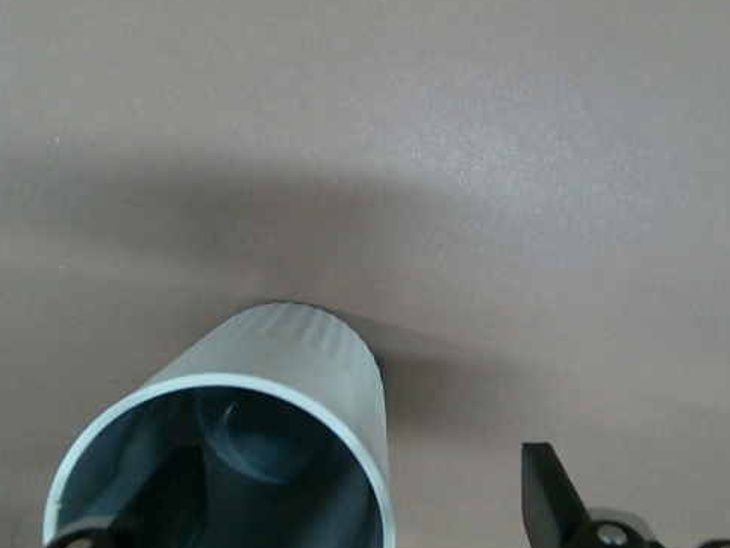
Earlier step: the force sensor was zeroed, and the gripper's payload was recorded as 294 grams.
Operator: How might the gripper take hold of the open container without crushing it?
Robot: Grip its wall gently, one finger inside.
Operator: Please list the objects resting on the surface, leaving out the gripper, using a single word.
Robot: Cup
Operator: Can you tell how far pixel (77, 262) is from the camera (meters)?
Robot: 0.231 meters
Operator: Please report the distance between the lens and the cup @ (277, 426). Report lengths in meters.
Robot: 0.234 meters
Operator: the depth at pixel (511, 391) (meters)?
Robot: 0.232 meters
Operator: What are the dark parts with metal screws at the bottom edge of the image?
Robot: The gripper's fingers
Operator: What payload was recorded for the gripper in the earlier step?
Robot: 294 grams
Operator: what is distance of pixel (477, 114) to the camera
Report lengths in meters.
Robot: 0.215 meters
